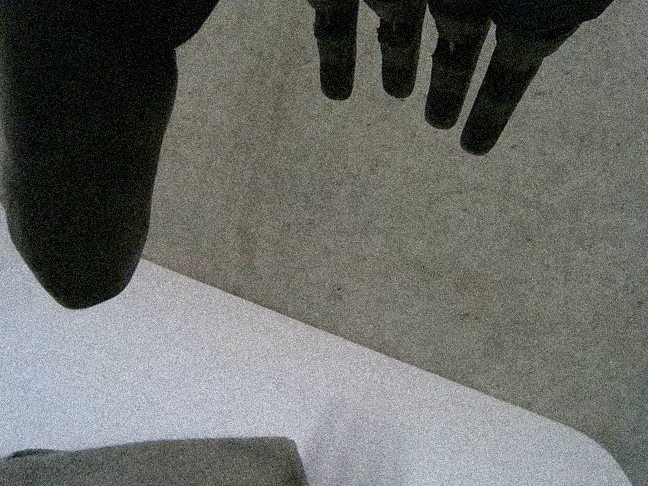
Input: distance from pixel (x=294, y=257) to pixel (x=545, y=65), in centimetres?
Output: 46.1 centimeters.
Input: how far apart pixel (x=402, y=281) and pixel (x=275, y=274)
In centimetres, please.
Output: 21.4 centimeters.
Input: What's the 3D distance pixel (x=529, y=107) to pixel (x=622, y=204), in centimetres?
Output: 18.2 centimeters.
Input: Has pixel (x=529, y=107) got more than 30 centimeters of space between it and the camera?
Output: Yes.
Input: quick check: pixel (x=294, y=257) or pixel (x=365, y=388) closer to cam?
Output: Pixel (x=365, y=388).
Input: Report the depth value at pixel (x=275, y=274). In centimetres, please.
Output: 68.9 centimeters.
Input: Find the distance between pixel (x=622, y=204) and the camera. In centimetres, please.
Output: 53.8 centimeters.
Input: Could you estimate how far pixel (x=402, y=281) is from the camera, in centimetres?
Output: 63.3 centimeters.
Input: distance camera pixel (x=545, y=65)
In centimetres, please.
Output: 54.0 centimeters.
